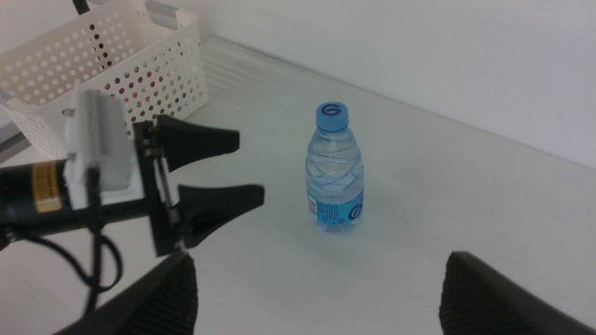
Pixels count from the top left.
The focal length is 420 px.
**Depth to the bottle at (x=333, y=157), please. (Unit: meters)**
Its depth is about 0.428 m.

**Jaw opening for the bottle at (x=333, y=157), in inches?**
Looks like 2.4 in.

